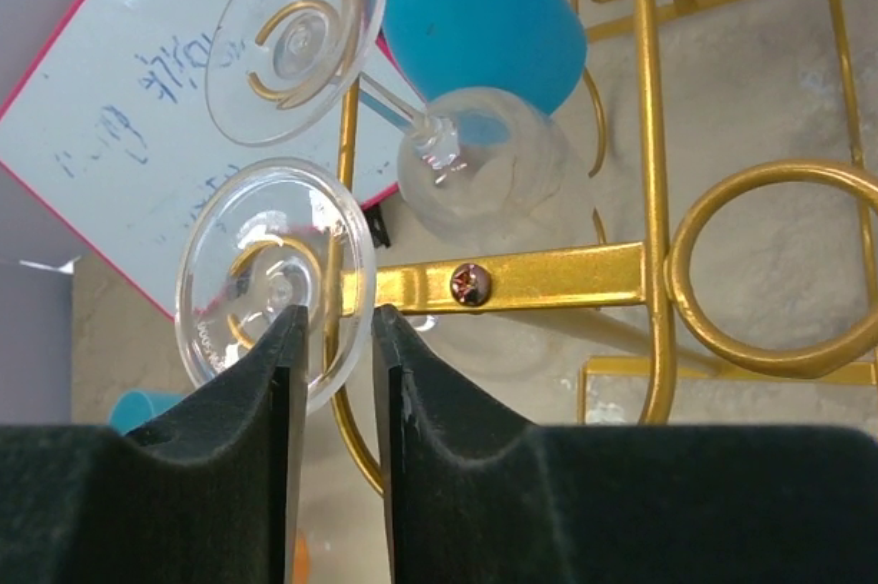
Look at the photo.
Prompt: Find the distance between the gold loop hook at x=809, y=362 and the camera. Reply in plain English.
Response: The estimated depth of the gold loop hook at x=809, y=362 from the camera is 0.096 m.

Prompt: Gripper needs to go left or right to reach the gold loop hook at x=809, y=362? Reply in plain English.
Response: In this image, the gold loop hook at x=809, y=362 sits on the gripper's right.

